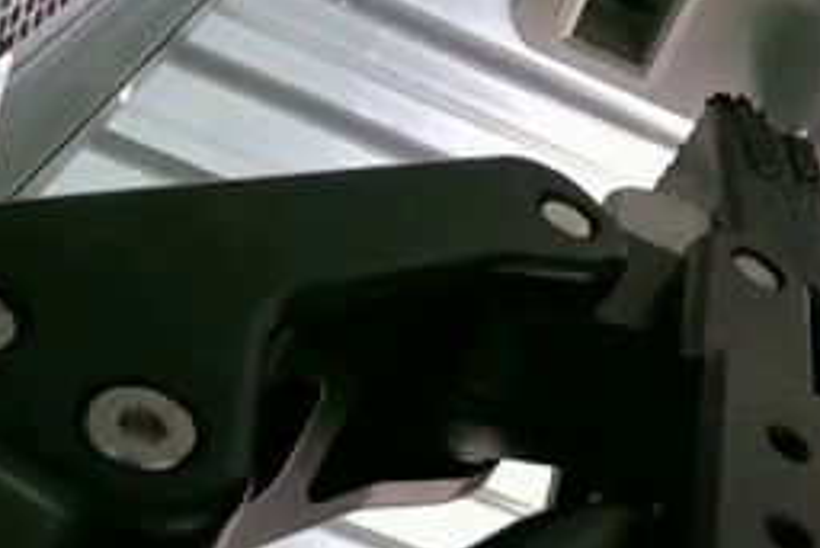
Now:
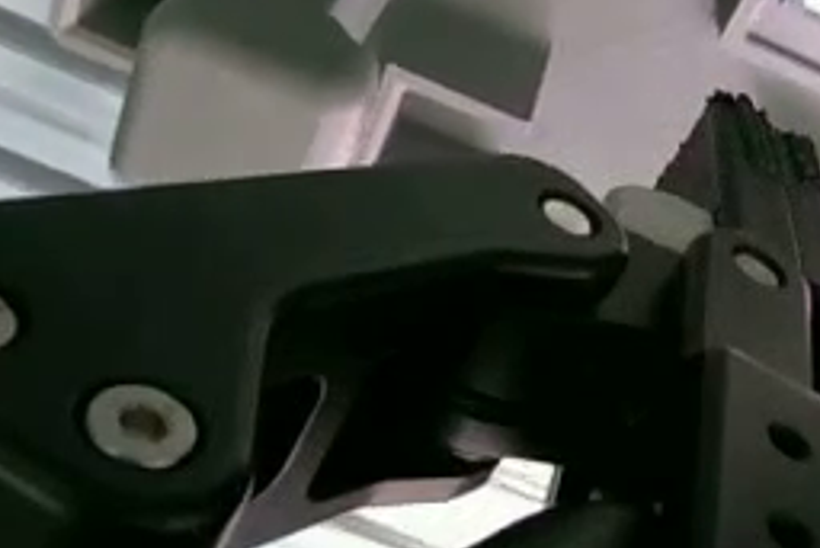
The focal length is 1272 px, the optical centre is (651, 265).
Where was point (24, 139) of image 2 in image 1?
[443, 135]
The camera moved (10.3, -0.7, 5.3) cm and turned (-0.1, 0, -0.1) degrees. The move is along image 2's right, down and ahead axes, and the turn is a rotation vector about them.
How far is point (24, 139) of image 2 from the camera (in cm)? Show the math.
In image 1: (443, 135)
Lens distortion: small
With the camera's turn undone = (443, 135) rotated by (0.1, 0, 0.1) degrees = (443, 132)
Disparity in x = 443 - 24 = 419 px
Pixels from centre = 443 - 651 = -208 px
Depth = (focal length · move right - pixels from centre · move ahead) / disparity = (1272 · 10.3 - (-208) · 5.3) / 419 = (13101.6 - (-1102.4)) / 419 = 14204 / 419 = 33.9 cm
